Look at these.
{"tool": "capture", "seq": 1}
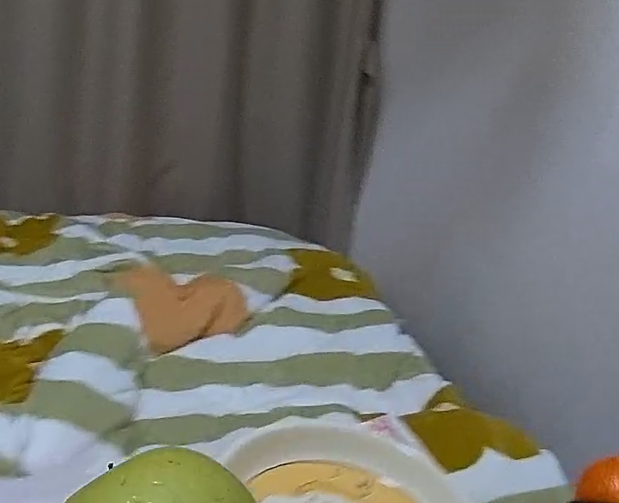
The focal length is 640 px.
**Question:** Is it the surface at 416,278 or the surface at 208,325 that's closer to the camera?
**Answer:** the surface at 208,325

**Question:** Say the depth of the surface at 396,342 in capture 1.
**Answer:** ~108.6 centimeters

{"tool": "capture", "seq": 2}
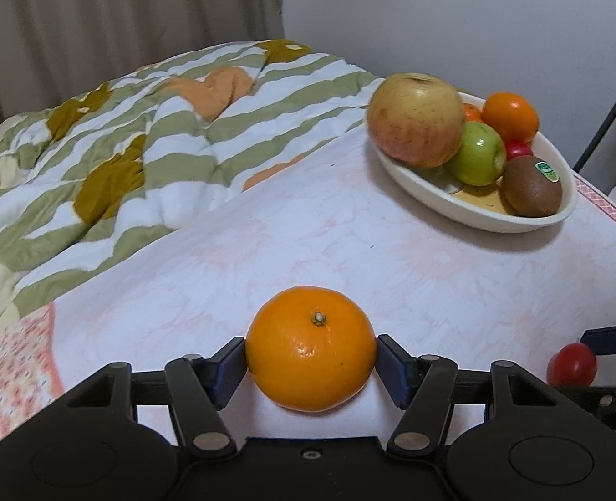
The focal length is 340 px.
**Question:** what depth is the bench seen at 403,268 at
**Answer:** ~21.3 centimeters

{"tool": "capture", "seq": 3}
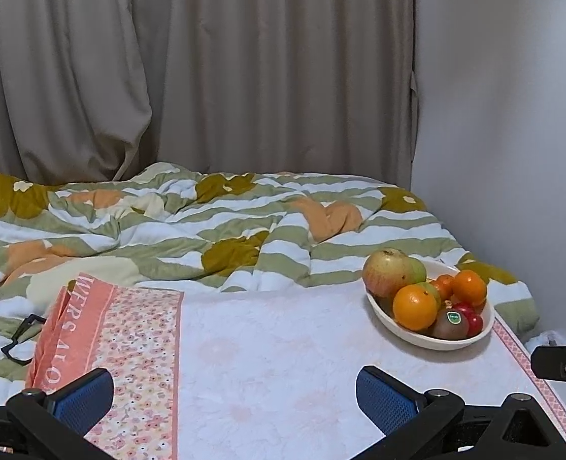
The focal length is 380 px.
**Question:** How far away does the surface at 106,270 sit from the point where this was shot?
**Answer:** ~84.8 centimeters

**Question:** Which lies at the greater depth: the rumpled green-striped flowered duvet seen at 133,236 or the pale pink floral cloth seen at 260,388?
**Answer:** the rumpled green-striped flowered duvet

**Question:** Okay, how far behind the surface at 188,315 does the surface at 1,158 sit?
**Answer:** ~76.4 centimeters

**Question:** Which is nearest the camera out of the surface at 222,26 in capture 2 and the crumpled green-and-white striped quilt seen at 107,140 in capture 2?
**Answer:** the crumpled green-and-white striped quilt seen at 107,140 in capture 2

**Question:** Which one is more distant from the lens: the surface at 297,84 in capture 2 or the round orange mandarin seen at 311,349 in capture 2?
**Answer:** the surface at 297,84 in capture 2

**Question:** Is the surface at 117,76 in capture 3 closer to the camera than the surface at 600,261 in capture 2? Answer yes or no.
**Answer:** no

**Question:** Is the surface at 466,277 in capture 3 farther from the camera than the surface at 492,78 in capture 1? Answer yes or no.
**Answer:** no

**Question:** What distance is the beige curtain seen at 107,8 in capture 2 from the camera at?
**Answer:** ~78.6 centimeters

